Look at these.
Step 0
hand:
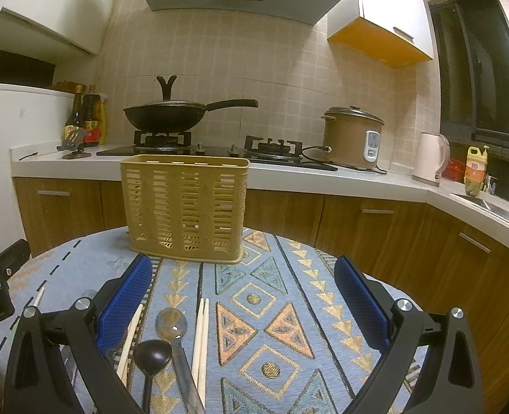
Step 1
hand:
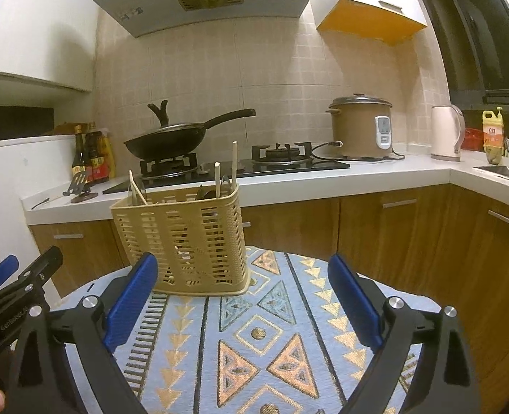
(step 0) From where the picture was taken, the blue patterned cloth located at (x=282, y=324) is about 8.6 in away.
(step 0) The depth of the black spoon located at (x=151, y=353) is 5.9 in.
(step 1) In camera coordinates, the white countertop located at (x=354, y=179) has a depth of 19.3 in.
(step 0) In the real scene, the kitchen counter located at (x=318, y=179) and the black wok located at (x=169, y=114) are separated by 19.0 in, point to point.
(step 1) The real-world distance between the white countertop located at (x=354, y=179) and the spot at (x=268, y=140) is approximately 24.2 in.
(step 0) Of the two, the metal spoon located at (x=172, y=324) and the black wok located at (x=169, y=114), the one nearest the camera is the metal spoon.
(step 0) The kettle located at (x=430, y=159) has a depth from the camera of 30.0 in.
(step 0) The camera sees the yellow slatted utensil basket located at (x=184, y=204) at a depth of 11.2 in.
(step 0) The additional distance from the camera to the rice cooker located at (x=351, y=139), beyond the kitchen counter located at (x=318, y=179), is 9.7 in.
